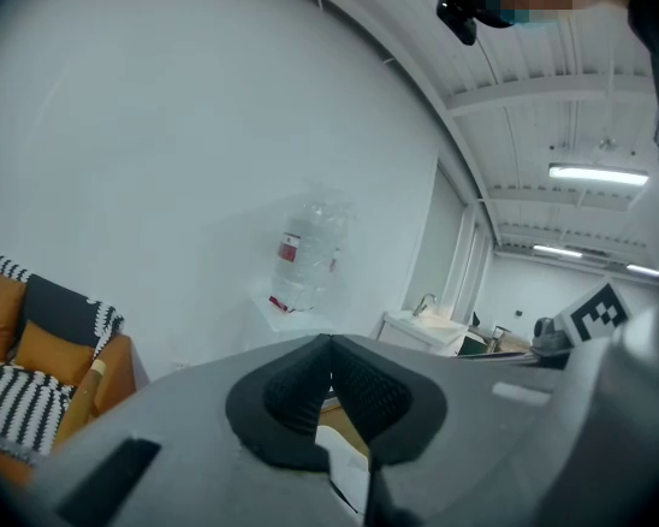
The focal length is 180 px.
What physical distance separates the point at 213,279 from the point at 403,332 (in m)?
1.303

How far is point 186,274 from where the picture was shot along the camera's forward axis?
641 mm

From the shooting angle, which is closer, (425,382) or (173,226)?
(425,382)

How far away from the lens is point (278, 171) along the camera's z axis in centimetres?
75.3

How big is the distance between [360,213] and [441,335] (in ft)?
3.891

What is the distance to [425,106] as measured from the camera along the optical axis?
1319mm

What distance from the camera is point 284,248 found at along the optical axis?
0.685 meters

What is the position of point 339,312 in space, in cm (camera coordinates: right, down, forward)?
(6.5, 31.1, 114.2)

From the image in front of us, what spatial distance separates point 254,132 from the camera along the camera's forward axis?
64.9 cm

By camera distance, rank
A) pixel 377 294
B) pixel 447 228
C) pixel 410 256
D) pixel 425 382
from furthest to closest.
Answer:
pixel 447 228 > pixel 410 256 > pixel 377 294 > pixel 425 382

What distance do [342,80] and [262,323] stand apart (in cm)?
138.8

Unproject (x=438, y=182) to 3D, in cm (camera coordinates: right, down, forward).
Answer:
(138.9, -101.4, 196.5)

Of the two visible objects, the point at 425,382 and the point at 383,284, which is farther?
the point at 383,284

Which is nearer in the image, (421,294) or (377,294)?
(377,294)

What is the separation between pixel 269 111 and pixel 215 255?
2.304 feet

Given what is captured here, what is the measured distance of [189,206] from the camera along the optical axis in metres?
0.592

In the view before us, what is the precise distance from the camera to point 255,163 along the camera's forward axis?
68.9 centimetres

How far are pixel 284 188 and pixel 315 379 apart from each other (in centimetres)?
83.2

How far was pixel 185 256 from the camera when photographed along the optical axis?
24.63 inches

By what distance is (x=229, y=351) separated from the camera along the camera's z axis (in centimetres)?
80.1

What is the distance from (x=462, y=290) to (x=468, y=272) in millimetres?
417

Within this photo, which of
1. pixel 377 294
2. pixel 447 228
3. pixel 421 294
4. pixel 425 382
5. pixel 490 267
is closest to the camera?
pixel 425 382

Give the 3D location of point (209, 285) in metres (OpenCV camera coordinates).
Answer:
(-0.513, 0.103, 0.702)
